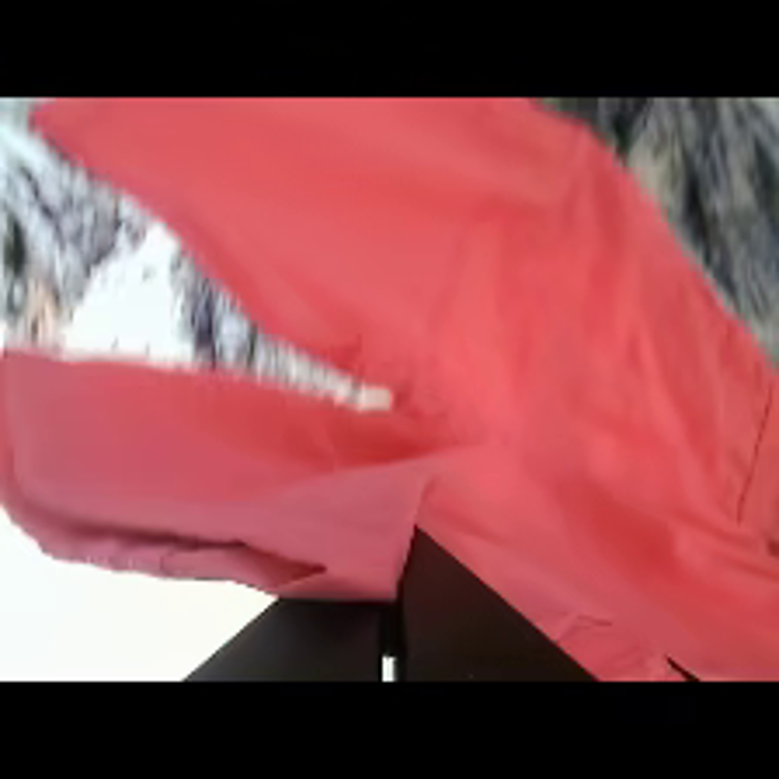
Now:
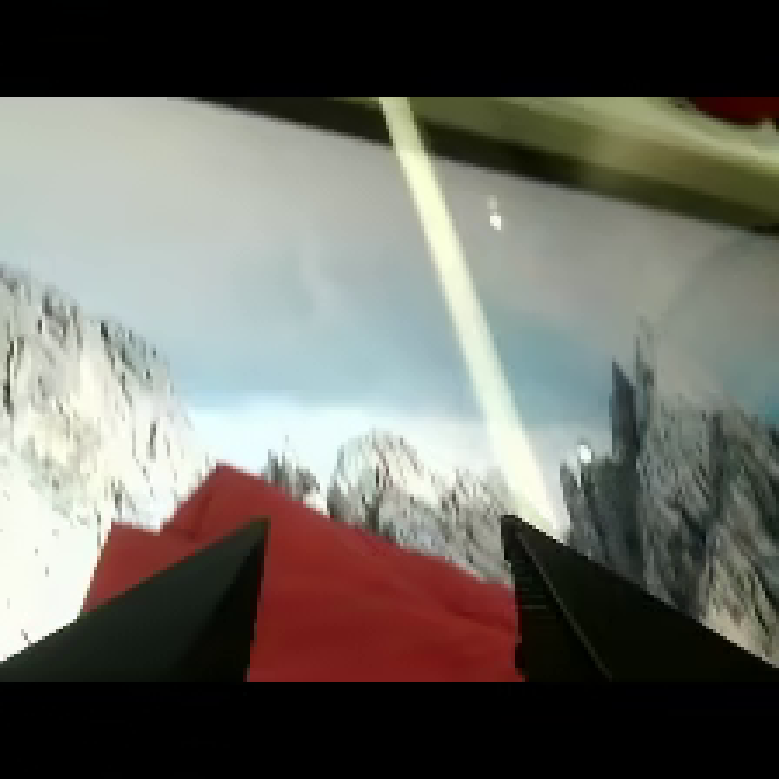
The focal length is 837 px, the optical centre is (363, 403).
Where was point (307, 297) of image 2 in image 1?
out of view
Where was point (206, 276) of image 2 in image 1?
out of view
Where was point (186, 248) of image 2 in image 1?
out of view
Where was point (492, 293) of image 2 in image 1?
out of view
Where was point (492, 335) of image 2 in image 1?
out of view
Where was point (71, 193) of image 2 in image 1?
out of view
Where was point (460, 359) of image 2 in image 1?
out of view
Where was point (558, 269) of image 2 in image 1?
out of view
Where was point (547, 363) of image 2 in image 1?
out of view
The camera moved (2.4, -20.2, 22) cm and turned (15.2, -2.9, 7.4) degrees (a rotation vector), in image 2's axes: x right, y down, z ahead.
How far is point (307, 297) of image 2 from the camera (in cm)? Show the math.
In image 1: out of view, so can't triangulate
Depth ≈ 47.7 cm
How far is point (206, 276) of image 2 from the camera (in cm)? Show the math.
In image 1: out of view, so can't triangulate
Depth ≈ 45.4 cm
